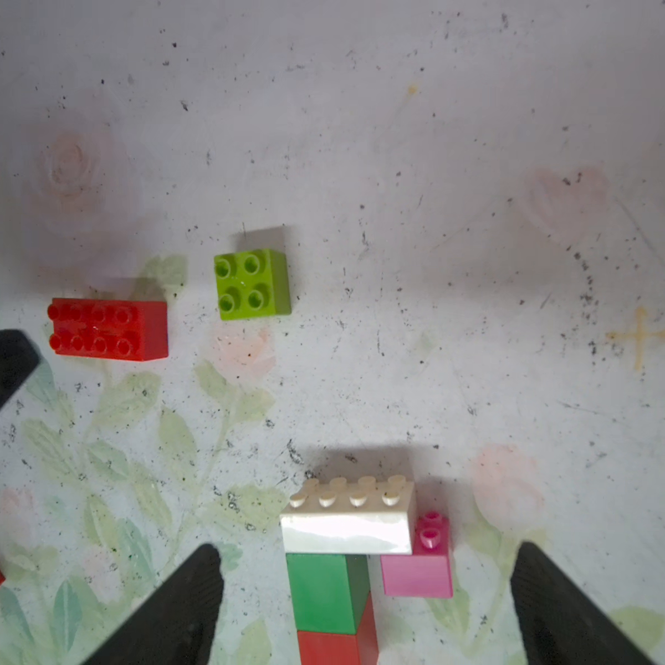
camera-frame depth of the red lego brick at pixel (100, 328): 209 millimetres.
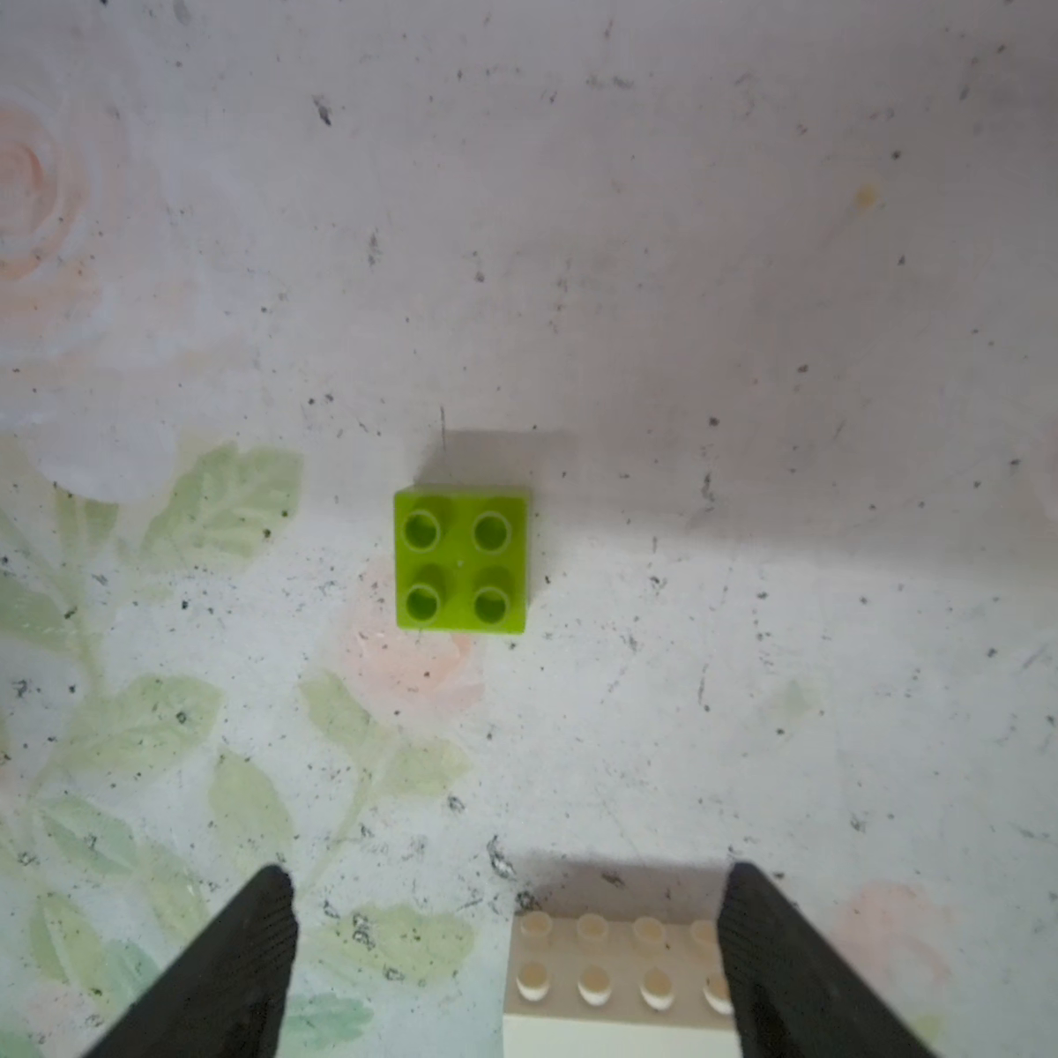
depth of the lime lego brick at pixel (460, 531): 138 millimetres.
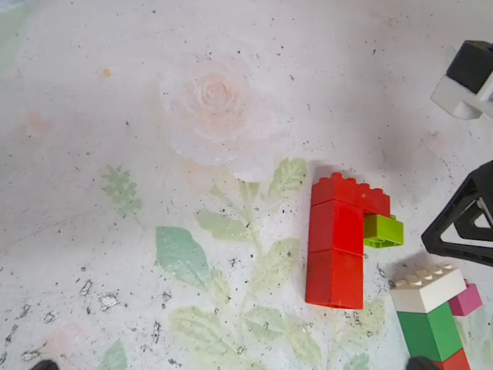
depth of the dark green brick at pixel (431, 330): 302 millimetres.
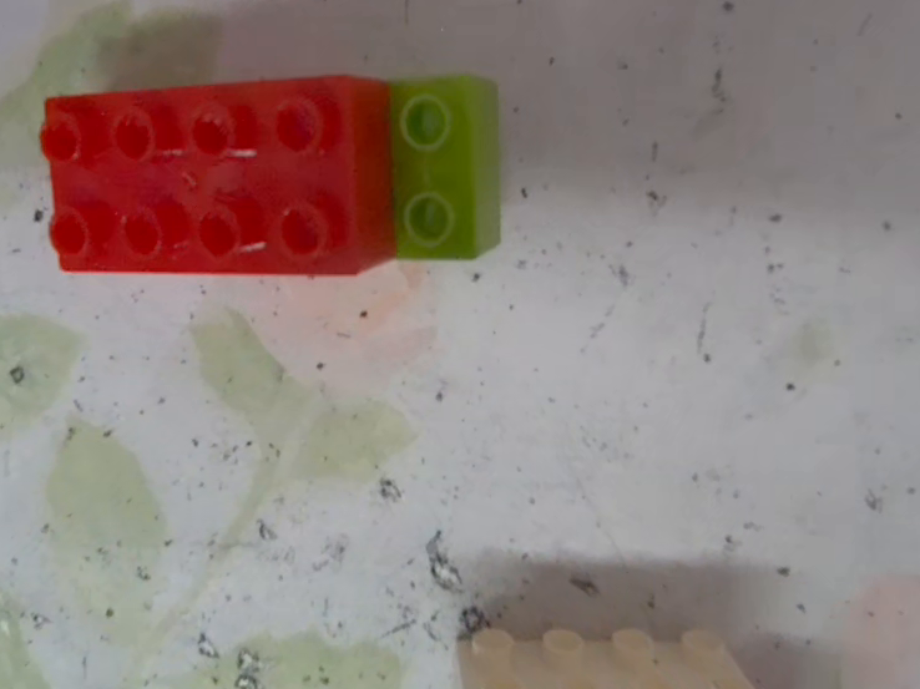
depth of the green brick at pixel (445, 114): 150 millimetres.
